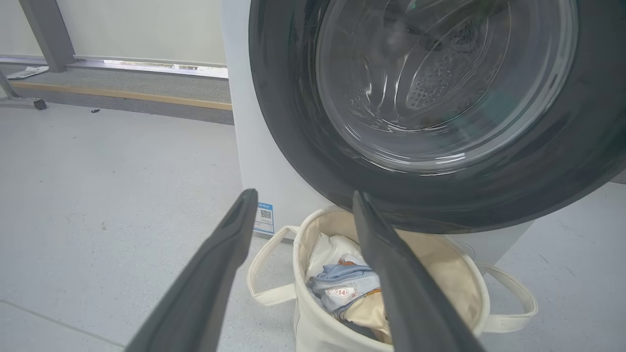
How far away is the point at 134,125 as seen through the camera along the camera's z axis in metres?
1.164

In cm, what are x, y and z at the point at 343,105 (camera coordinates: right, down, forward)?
(5.9, -11.3, 41.1)

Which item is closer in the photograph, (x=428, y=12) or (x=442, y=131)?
(x=428, y=12)

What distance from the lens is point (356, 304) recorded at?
0.343 metres

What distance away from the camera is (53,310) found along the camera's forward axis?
0.480m

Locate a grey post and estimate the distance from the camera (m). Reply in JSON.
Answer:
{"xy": [41, 29], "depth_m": 1.249}

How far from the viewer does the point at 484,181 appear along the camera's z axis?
36.7 cm

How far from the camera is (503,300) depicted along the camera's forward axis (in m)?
0.539

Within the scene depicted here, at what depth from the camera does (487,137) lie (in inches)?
14.20

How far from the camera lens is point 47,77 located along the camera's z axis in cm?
136.7

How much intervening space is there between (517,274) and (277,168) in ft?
2.182

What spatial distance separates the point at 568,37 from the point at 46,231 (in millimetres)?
1144

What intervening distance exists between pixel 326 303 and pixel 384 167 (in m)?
0.234

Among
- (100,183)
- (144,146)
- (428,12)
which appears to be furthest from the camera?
(144,146)

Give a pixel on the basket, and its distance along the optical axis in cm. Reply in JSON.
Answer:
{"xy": [313, 332], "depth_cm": 33.8}

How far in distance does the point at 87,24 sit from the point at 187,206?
4.625ft

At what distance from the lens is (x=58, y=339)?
17.27 inches

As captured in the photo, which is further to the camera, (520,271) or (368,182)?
(520,271)

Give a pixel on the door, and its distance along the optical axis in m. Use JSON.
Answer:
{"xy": [303, 122], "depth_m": 0.401}

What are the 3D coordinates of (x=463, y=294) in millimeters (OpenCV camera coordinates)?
(246, 193, 375)
